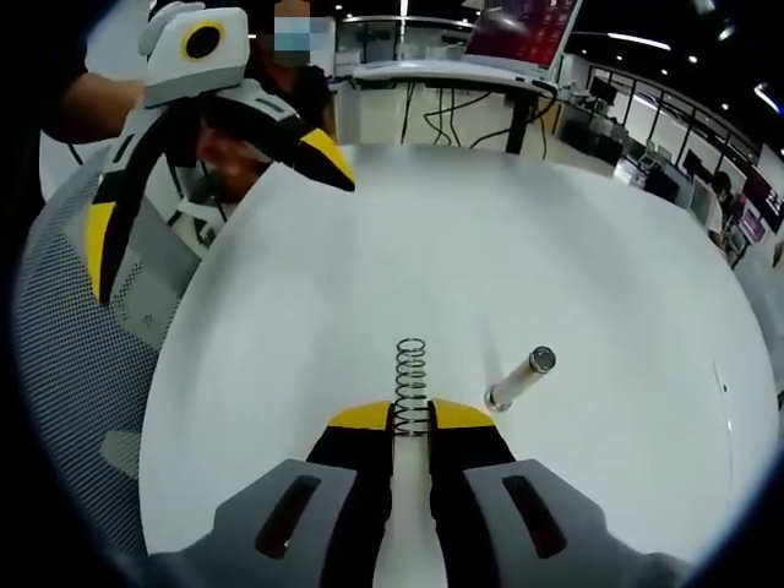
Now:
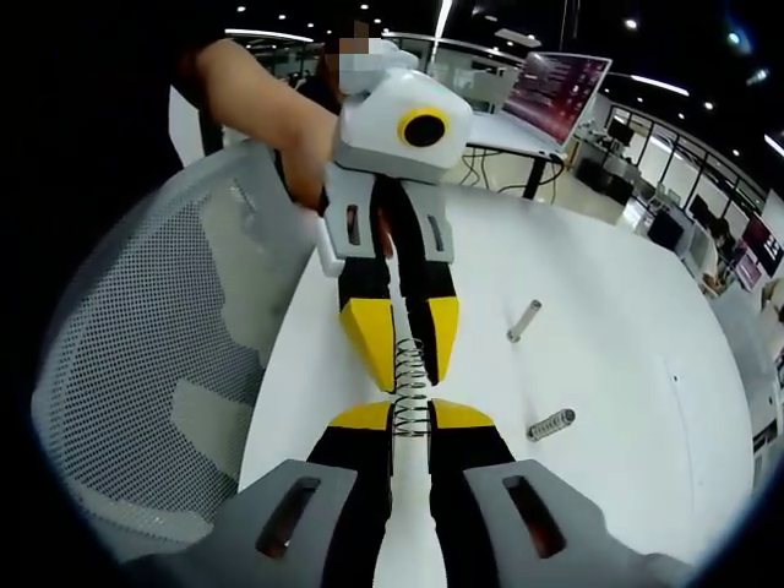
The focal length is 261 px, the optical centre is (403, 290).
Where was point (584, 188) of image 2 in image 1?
[571, 150]
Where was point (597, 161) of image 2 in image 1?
[582, 121]
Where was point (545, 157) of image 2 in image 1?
[526, 88]
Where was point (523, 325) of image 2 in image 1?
[516, 387]
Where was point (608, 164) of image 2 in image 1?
[593, 125]
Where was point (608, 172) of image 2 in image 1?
[594, 132]
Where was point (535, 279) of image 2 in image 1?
[536, 268]
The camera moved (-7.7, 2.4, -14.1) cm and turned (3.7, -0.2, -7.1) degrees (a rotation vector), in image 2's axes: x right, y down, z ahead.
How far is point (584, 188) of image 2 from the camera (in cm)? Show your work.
Same point in image 1: (571, 150)
Lens distortion: too large to triangulate
Estimated depth ≈ 367.3 cm
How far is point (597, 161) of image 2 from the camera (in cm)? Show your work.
Same point in image 1: (582, 121)
Lens distortion: too large to triangulate
Estimated depth ≈ 338.3 cm
